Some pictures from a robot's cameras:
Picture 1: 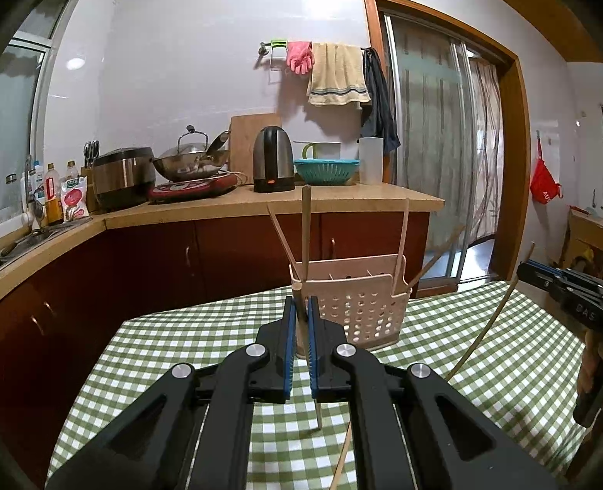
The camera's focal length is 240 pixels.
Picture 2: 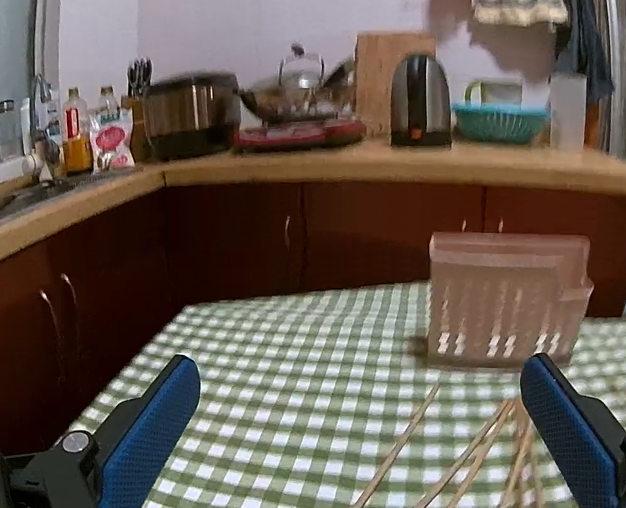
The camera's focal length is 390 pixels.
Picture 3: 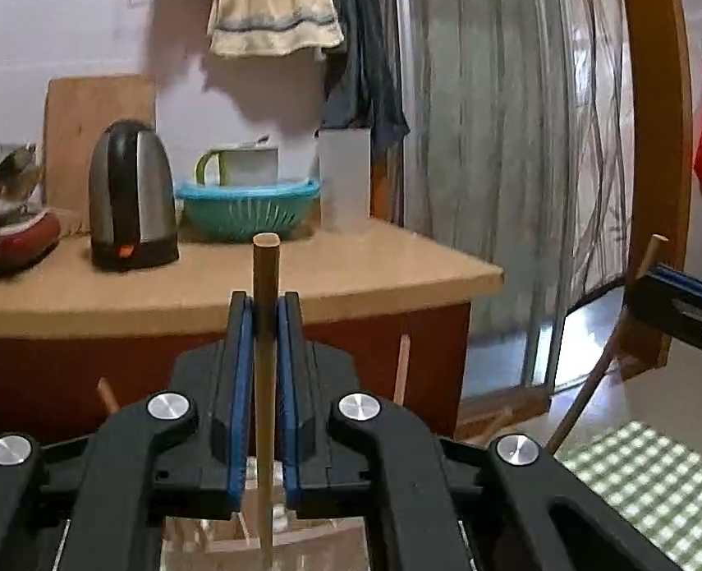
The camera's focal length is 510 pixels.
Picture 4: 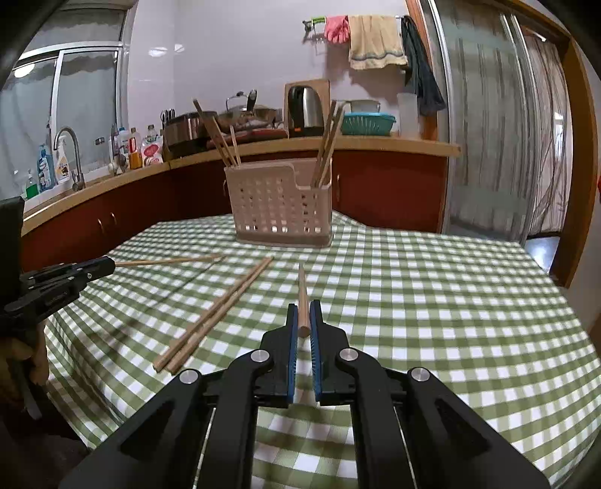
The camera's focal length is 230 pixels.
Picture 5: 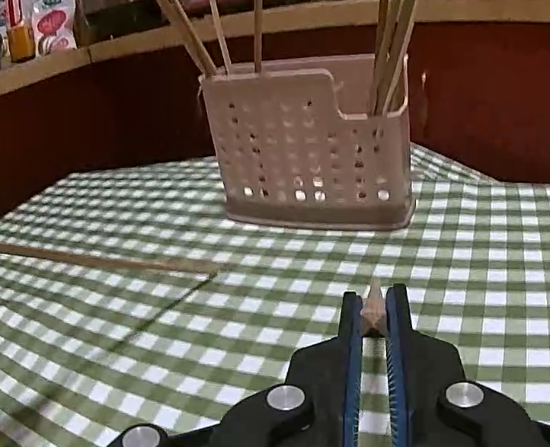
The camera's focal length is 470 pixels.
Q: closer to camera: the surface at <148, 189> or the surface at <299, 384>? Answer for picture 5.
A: Of the surface at <148, 189> and the surface at <299, 384>, the lower depth value goes to the surface at <299, 384>.
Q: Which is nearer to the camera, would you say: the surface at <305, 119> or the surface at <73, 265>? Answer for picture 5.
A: The surface at <305, 119> and the surface at <73, 265> differ in depth, and the closer of them is the surface at <305, 119>.
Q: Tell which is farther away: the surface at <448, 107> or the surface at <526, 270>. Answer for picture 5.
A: Between the surface at <448, 107> and the surface at <526, 270>, the greater distance from the camera belongs to the surface at <448, 107>.
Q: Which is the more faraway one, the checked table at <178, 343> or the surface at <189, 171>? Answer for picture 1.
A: Comparing the surface at <189, 171> and the checked table at <178, 343>, the more distant object is the surface at <189, 171>.
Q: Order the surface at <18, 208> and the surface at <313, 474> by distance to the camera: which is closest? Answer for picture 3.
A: The surface at <18, 208> and the surface at <313, 474> differ in depth, and the closer of them is the surface at <313, 474>.
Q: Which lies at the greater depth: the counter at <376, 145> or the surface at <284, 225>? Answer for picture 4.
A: Out of the counter at <376, 145> and the surface at <284, 225>, the one further from the camera is the counter at <376, 145>.
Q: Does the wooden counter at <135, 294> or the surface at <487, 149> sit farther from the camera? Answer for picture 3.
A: Depth comparison of the wooden counter at <135, 294> and the surface at <487, 149>: the farther is the surface at <487, 149>.
